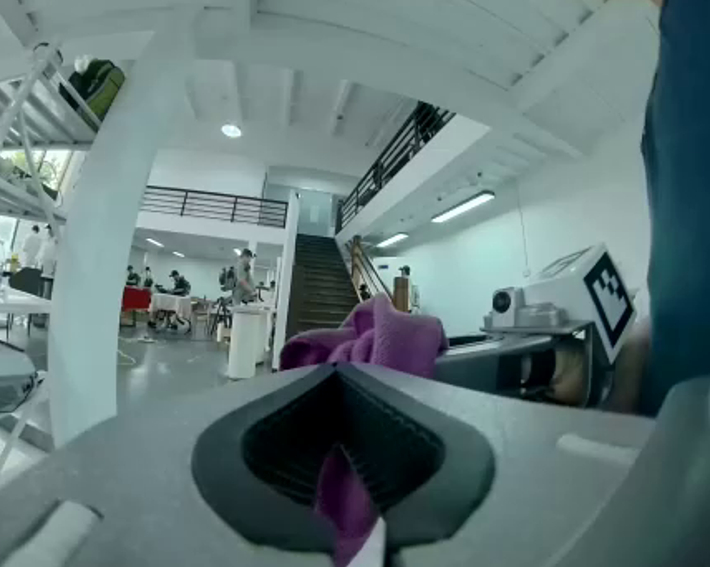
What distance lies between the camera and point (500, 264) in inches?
132.02

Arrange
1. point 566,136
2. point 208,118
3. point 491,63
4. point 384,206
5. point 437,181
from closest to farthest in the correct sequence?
point 491,63
point 566,136
point 437,181
point 384,206
point 208,118

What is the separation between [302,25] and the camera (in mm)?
1058

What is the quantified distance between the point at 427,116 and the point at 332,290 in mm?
3403

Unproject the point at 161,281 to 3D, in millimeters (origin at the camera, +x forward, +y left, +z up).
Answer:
(5581, 5054, -81)

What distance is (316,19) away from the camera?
1048mm

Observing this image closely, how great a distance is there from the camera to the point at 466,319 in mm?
3974

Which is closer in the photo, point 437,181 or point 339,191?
point 437,181

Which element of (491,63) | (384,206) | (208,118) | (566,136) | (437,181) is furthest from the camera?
(208,118)

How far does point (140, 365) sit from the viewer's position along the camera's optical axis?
2229 mm

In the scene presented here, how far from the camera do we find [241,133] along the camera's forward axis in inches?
224.95

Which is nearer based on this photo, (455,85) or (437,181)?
(455,85)

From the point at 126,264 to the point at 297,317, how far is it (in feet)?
7.343

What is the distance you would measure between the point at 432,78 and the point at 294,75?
172.19 inches

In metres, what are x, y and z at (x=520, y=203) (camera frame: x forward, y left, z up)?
(2.970, -2.272, 1.032)

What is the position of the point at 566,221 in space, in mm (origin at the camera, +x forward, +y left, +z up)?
(2349, -2441, 629)

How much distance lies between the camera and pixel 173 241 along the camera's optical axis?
6158 millimetres

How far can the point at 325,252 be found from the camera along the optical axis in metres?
6.053

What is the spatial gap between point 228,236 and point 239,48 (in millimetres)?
5836

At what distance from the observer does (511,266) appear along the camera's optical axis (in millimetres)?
3156

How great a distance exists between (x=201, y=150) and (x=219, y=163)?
65.0cm

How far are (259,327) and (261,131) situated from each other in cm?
585.2

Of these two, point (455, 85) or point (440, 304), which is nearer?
point (455, 85)
